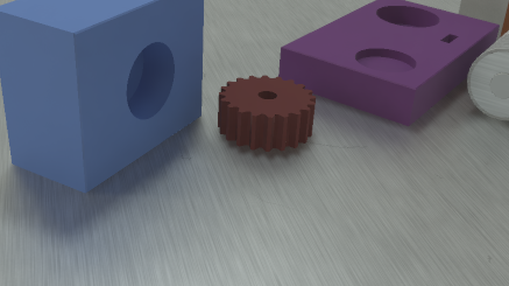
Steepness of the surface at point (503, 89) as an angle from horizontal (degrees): 90°
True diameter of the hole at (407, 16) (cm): 3 cm
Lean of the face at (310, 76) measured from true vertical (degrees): 0°
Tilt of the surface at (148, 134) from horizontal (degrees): 90°
